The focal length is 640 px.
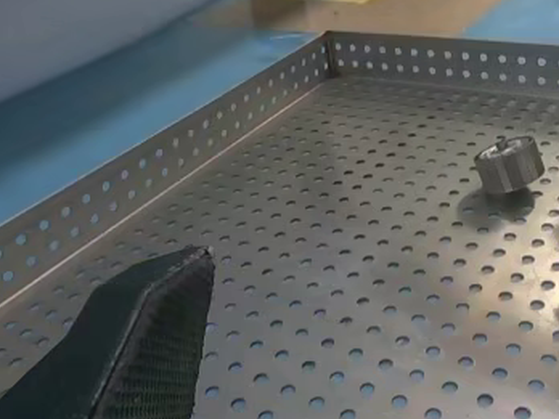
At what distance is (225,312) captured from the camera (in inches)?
12.36

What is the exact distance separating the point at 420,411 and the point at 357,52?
37.4 centimetres

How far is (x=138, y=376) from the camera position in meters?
0.07

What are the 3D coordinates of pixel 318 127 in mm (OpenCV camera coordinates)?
(30, -62, 481)

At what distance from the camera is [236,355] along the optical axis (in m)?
0.29

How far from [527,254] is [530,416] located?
0.10m

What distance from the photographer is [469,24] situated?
0.61m

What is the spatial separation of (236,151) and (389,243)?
176mm

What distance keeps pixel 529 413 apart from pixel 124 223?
10.81 inches

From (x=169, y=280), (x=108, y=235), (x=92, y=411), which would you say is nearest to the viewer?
(x=92, y=411)

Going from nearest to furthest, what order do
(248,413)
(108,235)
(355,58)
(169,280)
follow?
(169,280) → (248,413) → (108,235) → (355,58)

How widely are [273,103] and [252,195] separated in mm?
127

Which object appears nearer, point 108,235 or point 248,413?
point 248,413

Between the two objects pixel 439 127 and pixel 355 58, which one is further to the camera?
pixel 355 58

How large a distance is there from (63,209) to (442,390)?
0.25m

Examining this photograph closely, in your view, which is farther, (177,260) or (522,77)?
(522,77)

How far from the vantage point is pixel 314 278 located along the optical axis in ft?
1.06

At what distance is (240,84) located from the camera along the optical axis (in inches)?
18.94

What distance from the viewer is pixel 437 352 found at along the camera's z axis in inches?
10.35

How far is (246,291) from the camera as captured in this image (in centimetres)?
32.8

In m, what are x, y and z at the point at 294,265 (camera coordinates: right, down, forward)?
(0.008, 0.030, 0.336)

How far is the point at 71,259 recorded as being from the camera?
1.274ft

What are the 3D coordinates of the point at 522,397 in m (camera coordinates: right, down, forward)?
(0.093, 0.073, 0.232)
